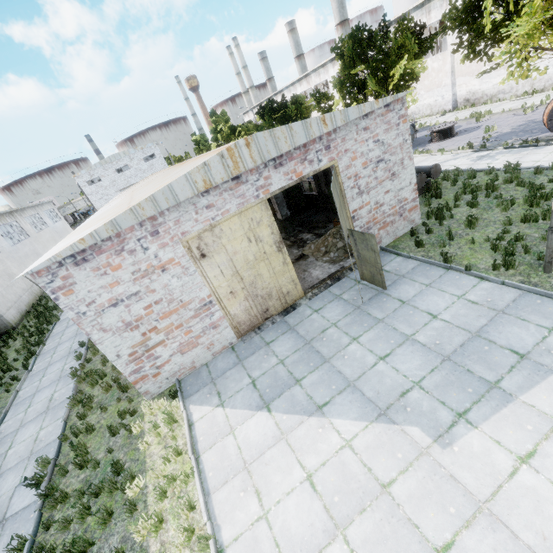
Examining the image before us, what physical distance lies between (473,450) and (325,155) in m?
8.37

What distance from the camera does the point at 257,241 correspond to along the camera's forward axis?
889cm

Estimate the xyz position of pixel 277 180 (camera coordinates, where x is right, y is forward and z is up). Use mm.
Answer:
(40, 8594, 2994)

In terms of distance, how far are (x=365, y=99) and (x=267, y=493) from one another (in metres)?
21.0

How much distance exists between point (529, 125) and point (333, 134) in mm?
16660

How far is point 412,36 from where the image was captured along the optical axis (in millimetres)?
14508

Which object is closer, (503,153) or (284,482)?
(284,482)

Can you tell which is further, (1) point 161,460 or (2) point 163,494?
(1) point 161,460

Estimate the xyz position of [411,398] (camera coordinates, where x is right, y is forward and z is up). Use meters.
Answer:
(2.89, 5.91, -2.62)

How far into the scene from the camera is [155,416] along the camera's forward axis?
821 cm

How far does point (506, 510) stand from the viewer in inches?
160

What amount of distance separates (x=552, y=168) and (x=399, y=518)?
14686 mm

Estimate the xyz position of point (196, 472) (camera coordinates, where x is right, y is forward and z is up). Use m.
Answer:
(-1.78, 6.14, -4.35)

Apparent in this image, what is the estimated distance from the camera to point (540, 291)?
6.82 metres

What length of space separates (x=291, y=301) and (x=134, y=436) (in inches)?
248

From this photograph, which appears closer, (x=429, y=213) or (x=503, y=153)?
(x=429, y=213)

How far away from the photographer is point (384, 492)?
15.6ft

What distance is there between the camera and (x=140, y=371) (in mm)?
8484

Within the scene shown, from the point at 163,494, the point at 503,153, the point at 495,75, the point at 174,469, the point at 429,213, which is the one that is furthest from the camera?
the point at 495,75

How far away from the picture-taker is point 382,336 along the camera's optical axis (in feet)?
24.9

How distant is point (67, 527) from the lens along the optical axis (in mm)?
6266

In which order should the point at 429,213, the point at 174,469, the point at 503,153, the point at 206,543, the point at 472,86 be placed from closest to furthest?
the point at 206,543
the point at 174,469
the point at 429,213
the point at 503,153
the point at 472,86

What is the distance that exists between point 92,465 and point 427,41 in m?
22.2
